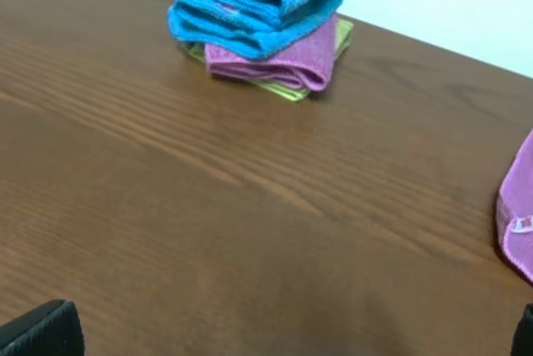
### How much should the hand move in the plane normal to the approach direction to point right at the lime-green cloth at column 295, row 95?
It's 0.001 metres to the right and 0.061 metres down in the gripper's frame.

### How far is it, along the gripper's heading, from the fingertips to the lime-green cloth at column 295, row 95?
0.334 metres or so.

